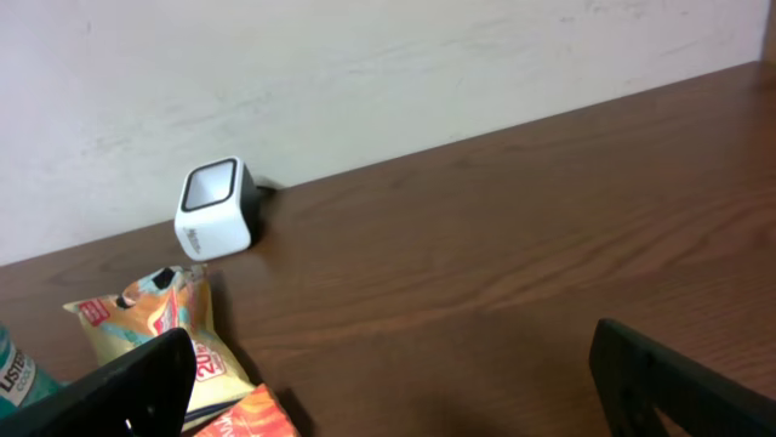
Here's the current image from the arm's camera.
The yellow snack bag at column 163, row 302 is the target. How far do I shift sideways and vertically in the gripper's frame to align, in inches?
left 8.3; down 6.2
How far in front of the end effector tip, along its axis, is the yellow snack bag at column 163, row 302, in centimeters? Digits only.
22.9
